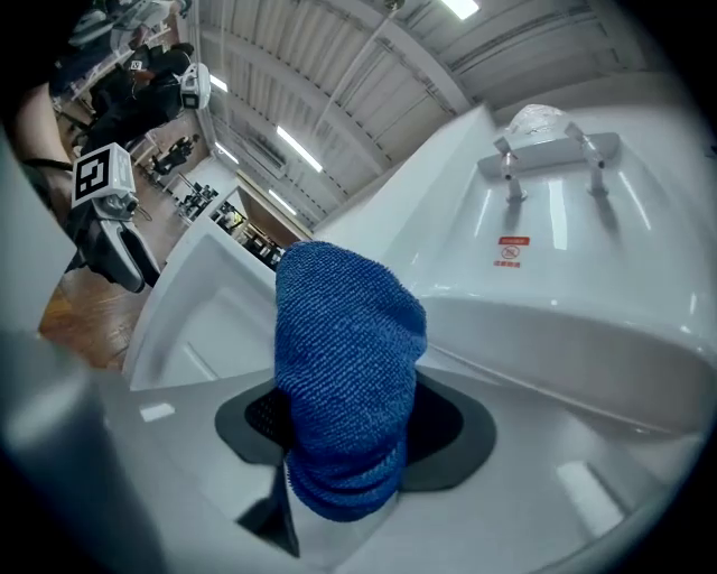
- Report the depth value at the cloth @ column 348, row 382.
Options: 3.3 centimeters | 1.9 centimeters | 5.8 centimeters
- 5.8 centimeters
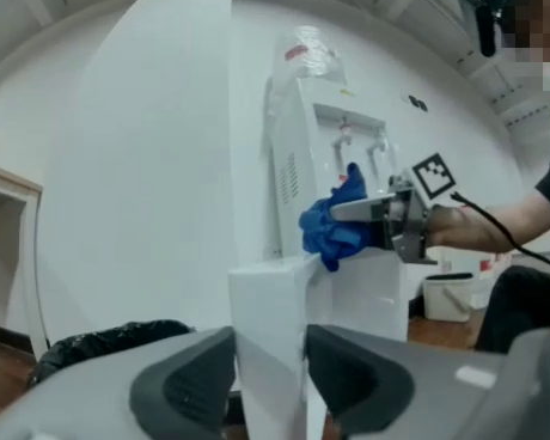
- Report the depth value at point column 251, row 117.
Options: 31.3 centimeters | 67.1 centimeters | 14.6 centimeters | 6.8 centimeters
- 67.1 centimeters
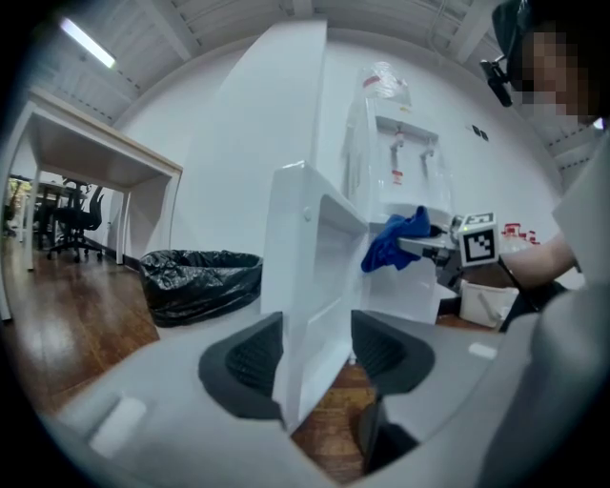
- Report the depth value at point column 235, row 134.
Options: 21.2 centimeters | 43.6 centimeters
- 43.6 centimeters
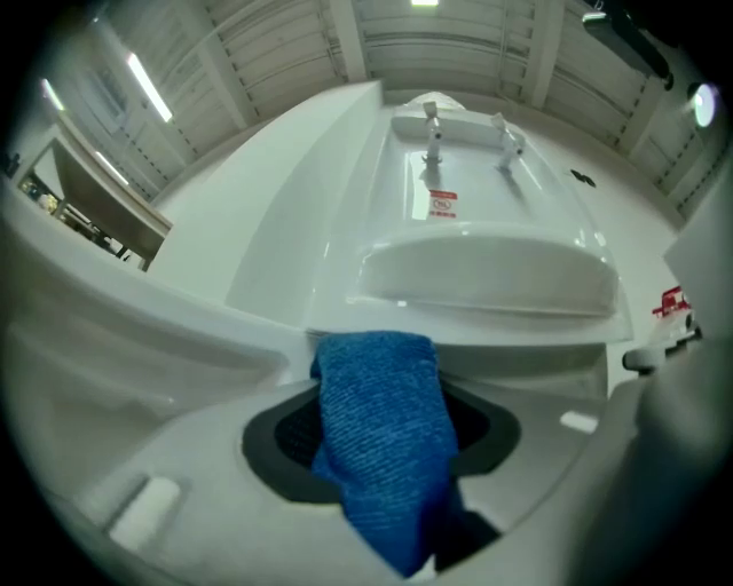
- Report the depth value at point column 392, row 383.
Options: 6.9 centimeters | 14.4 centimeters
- 6.9 centimeters
